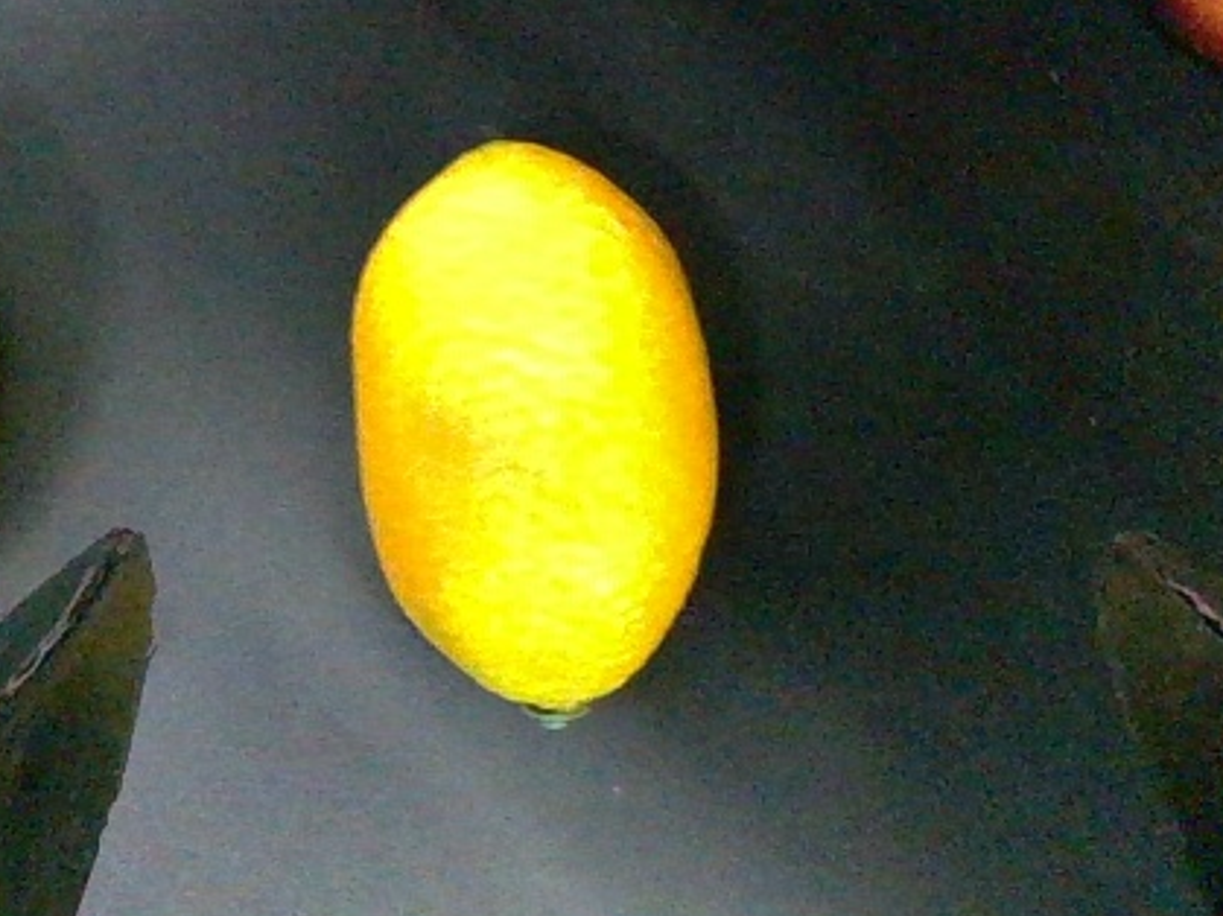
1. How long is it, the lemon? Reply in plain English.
Maybe 8.2 cm.
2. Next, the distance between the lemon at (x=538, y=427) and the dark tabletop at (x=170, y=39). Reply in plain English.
About 11.3 cm.
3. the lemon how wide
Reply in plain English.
Roughly 5.1 cm.
